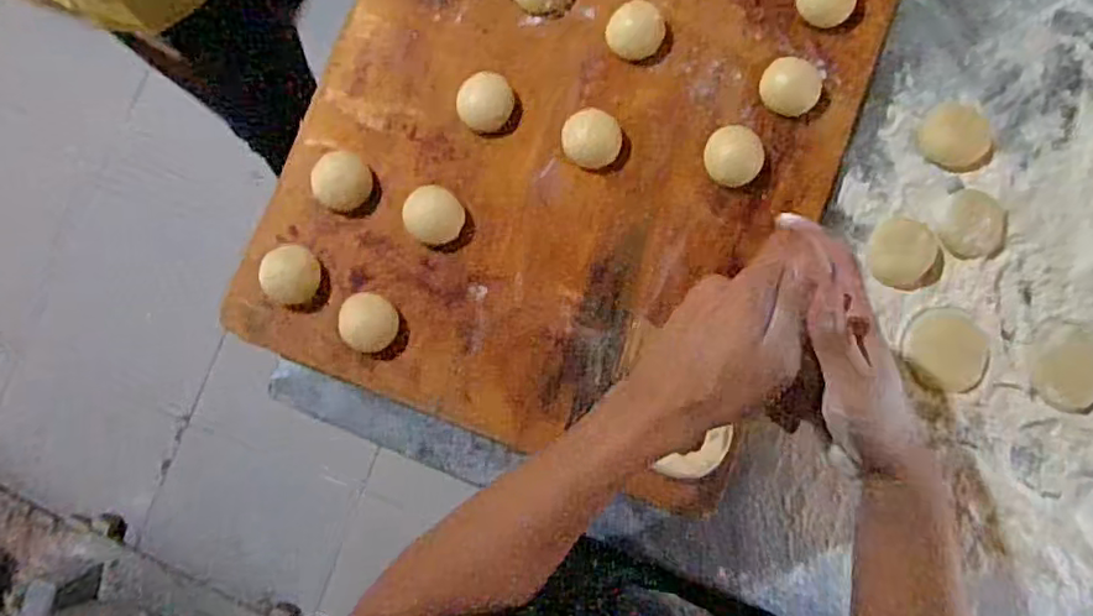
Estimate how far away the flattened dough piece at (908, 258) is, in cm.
56.4
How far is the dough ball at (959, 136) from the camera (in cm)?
57.3
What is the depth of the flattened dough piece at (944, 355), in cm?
55.6
